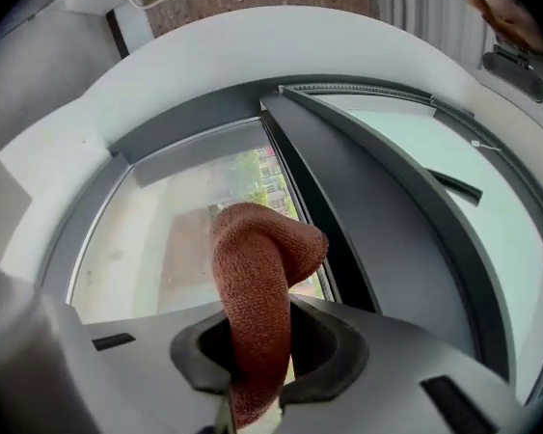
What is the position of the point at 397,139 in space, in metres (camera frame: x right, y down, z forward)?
(0.293, -0.184, 0.253)

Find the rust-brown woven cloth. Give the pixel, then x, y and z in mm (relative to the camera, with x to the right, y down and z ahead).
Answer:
(253, 297), at (-9, 41, 67)

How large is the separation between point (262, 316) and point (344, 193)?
0.104 m

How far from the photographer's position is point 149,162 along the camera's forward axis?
0.463m

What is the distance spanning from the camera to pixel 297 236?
8.6 centimetres

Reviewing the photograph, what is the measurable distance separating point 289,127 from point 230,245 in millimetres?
184

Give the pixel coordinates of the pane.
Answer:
[150,229]

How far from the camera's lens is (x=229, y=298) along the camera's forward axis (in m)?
0.067

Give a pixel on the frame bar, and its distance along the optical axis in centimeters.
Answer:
[370, 220], 9.2 centimeters

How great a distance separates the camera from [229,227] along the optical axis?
0.078 meters

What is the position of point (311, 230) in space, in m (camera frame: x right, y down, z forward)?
(0.026, 0.008, 0.093)

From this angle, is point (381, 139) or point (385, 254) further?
point (381, 139)

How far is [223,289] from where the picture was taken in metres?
0.069

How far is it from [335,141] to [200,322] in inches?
8.03

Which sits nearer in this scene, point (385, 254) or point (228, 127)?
point (385, 254)

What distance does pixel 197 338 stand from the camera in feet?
0.163

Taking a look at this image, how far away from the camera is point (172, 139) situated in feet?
1.420

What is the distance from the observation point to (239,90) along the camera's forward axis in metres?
0.370

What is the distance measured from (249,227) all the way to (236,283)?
0.098ft
